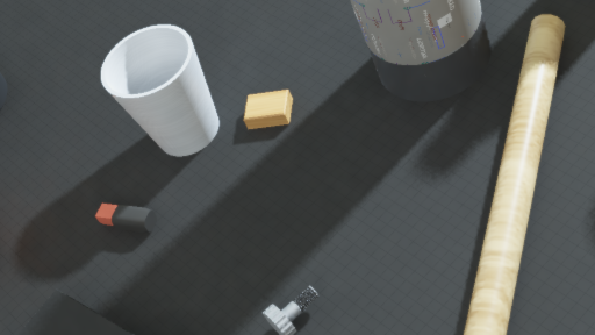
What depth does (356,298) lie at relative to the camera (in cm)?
71.7

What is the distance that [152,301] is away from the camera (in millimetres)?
769

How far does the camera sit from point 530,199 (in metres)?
0.703

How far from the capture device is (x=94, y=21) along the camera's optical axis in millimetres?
988

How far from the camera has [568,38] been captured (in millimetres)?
798

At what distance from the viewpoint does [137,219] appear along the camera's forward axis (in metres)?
0.800

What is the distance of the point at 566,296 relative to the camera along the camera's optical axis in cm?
67.0

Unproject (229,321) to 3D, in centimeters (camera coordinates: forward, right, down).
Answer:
(73.8, -4.5, 10.3)

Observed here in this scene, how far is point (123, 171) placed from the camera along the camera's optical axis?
858 millimetres
